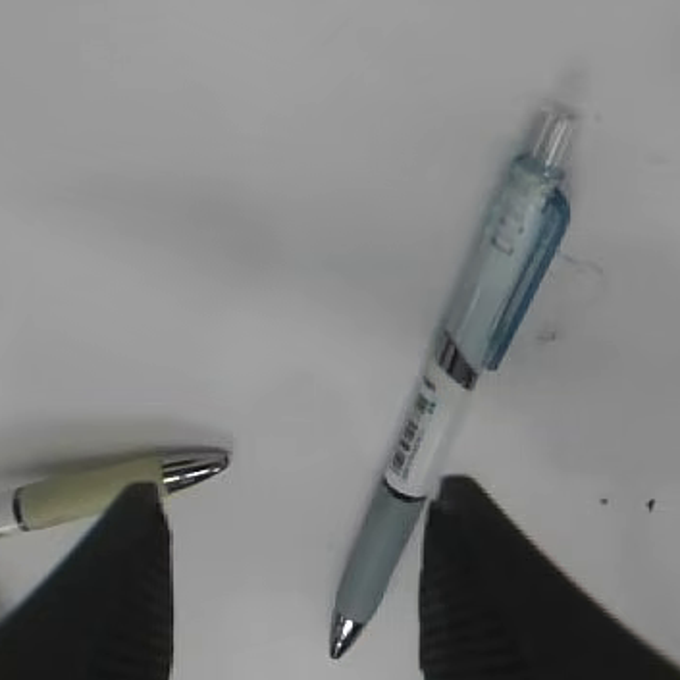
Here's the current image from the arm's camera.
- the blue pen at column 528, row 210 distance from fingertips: 11 cm
